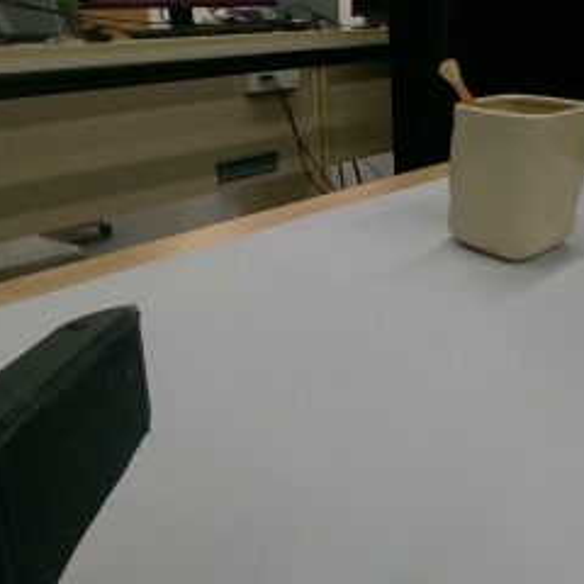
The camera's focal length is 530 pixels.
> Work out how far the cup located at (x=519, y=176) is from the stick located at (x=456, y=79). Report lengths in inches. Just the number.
3.3
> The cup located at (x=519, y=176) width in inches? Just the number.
3.8
